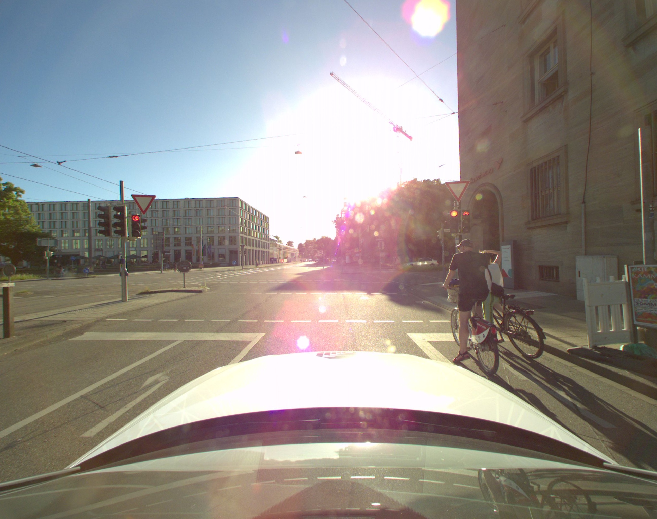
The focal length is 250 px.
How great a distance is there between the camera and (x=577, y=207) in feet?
24.8

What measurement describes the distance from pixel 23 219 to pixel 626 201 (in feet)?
201

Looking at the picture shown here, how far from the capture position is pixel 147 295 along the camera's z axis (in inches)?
423

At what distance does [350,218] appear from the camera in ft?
168

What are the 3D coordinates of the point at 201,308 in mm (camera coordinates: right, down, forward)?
(-4287, 1626, 8004)

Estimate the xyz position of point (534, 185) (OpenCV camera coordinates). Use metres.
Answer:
(7.53, -2.67, 9.17)

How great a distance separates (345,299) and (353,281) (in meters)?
7.60

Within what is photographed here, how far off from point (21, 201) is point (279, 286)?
58.9 metres

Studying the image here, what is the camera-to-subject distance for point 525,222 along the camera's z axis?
9.52m

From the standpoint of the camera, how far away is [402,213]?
41645 mm

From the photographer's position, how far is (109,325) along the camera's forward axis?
602cm

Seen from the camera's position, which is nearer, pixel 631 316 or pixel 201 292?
pixel 631 316

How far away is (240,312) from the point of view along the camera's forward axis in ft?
24.2

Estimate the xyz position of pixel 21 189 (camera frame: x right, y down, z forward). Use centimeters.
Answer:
(-5364, -1163, 4229)

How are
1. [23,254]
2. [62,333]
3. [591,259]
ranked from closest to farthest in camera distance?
[62,333] → [591,259] → [23,254]

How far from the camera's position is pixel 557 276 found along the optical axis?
851cm

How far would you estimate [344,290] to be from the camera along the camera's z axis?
12.3 meters

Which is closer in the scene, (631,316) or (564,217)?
(631,316)

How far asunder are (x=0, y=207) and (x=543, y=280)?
6780 centimetres

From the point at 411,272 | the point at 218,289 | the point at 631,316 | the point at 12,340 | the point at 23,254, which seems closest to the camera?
the point at 631,316

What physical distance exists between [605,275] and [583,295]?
481mm

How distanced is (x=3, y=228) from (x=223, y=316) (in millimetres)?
52452

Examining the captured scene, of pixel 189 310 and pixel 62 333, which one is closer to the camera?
pixel 62 333
